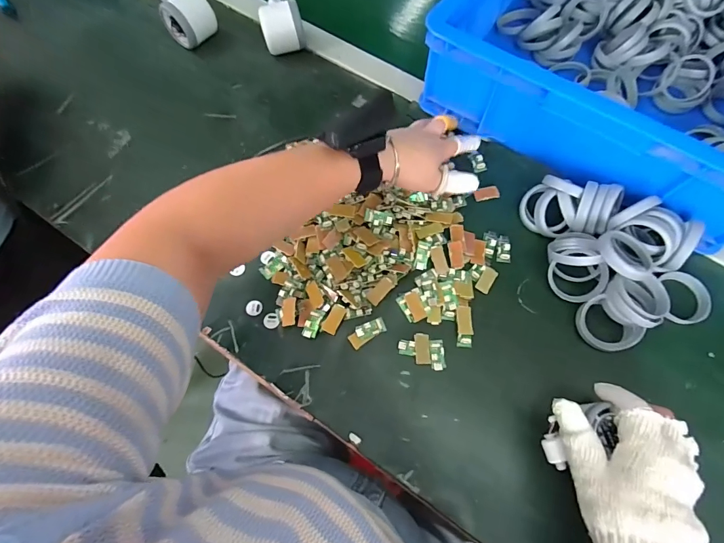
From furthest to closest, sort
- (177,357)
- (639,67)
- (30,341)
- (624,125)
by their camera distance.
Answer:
(639,67)
(624,125)
(177,357)
(30,341)

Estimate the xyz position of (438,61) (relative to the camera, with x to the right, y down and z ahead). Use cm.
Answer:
(9.4, -25.7, 46.4)

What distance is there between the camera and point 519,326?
41.1 centimetres

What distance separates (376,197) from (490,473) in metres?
0.318

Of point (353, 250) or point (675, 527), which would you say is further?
point (353, 250)

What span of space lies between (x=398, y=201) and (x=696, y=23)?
1.695ft

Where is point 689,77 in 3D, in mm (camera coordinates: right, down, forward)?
(464, -274, 528)

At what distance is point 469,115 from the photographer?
494mm

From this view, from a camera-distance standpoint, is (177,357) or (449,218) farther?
(449,218)

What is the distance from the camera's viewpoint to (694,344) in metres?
0.405

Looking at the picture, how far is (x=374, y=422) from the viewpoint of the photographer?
14.67 inches

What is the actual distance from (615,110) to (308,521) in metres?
0.443

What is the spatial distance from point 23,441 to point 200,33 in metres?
0.598

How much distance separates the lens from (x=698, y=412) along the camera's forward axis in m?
0.379

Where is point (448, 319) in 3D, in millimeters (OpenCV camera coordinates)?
(96, 52, 413)

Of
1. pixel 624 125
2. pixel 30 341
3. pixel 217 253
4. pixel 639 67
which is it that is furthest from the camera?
pixel 639 67

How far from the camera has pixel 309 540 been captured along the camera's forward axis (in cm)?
22.3

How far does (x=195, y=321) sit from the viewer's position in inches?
10.41

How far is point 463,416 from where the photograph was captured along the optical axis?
0.374 metres

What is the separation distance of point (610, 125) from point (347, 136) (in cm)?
27.2

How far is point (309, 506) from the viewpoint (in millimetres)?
241

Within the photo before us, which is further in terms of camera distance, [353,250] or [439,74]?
[439,74]

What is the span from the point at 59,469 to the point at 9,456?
0.058ft
